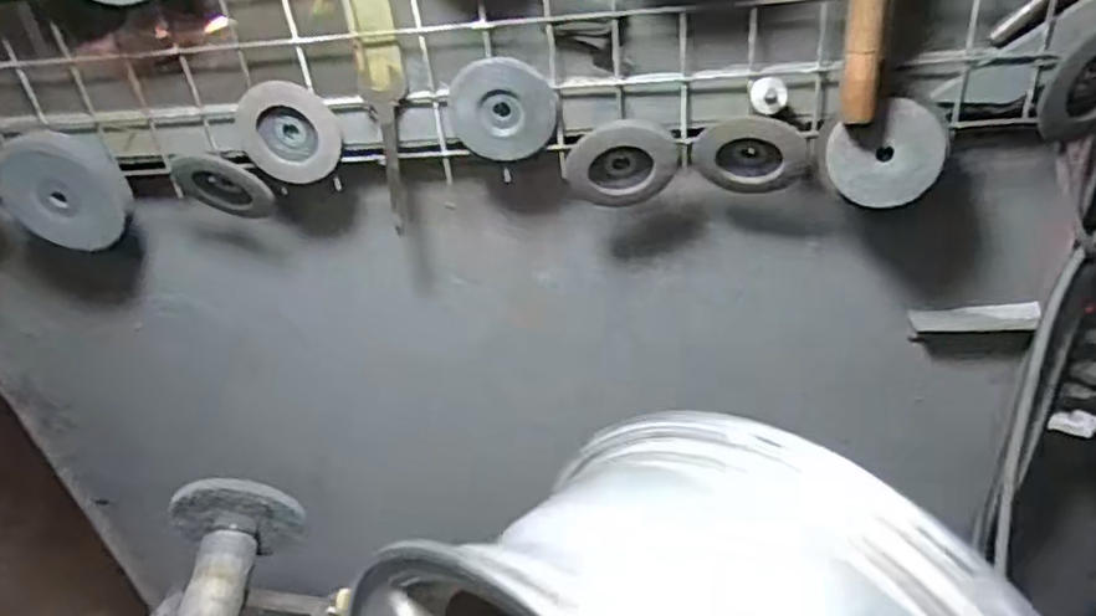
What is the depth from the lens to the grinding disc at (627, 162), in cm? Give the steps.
Opposite edges: (562, 165), (678, 165)
Real size across the line of sight ≈ 10.3 cm
Size in pixels = 678 − 562 = 116 px
Focal length ≈ 770 px
Depth = focal length × real size ÷ size in pixels = 770 × 10.3 ÷ 116 = 68.4 cm
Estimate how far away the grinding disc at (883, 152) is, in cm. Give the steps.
Opposite edges: (817, 151), (949, 151)
Real size across the line of sight ≈ 11.0 cm
Size in pixels = 949 − 817 = 132 px
Depth = focal length × real size ÷ size in pixels = 770 × 11.0 ÷ 132 = 64.2 cm
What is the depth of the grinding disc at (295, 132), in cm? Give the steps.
Opposite edges: (237, 133), (341, 133)
Real size across the line of sight ≈ 9.7 cm
Size in pixels = 341 − 237 = 104 px
Depth = focal length × real size ÷ size in pixels = 770 × 9.7 ÷ 104 = 71.8 cm
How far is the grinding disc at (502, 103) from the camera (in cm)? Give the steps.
Opposite edges: (447, 109), (558, 109)
Real size across the line of sight ≈ 9.8 cm
Size in pixels = 558 − 447 = 111 px
Depth = focal length × real size ÷ size in pixels = 770 × 9.8 ÷ 111 = 68.0 cm
